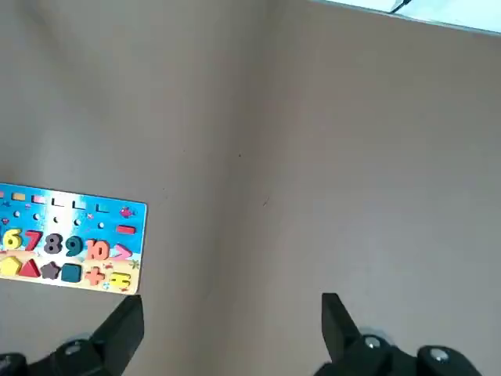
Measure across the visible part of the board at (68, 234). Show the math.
Physical span ~ 17.8 cm
Opposite edges: (62, 285), (74, 194)
Span in pixels = sqrt((74 - 62)**2 + (285 - 194)**2) = 92 px
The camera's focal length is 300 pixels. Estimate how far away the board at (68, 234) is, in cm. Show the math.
Distance = focal length * physical span / span in pixels = 300 * 17.8 / 92 = 58.0 cm
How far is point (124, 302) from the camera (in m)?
0.125
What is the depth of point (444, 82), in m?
0.569
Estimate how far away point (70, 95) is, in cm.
55.8
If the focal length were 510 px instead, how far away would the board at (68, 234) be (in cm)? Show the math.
Distance = focal length * physical span / span in pixels = 510 * 17.8 / 92 = 98.7 cm
